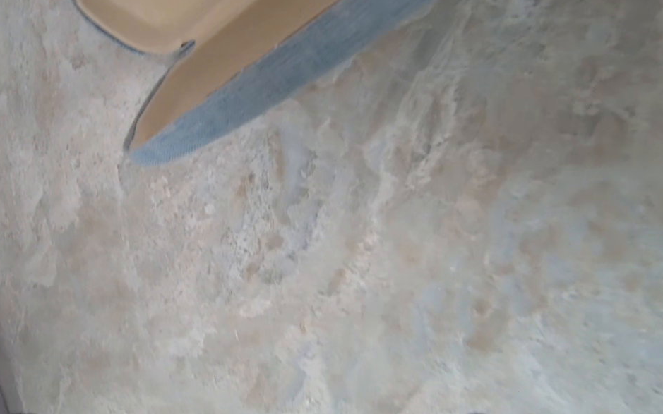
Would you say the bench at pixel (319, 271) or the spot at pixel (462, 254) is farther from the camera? bench at pixel (319, 271)
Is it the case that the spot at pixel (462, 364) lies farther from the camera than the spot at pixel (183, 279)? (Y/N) N
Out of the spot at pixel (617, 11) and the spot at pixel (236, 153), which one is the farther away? spot at pixel (236, 153)
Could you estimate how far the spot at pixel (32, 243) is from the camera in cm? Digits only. 28.5
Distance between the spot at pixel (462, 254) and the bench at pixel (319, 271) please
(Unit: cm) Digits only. 5.6
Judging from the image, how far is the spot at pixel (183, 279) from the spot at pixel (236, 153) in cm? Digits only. 7.2
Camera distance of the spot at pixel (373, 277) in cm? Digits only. 18.9
